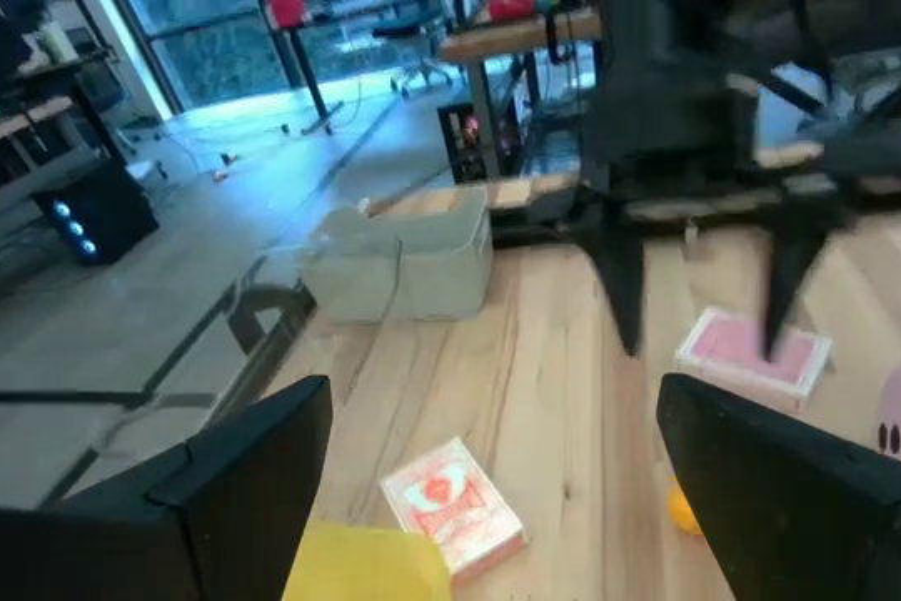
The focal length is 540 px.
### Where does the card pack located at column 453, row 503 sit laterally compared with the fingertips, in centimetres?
left by 1.1 cm

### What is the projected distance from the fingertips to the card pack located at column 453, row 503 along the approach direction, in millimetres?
about 192 mm

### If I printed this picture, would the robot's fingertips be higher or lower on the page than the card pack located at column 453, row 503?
higher

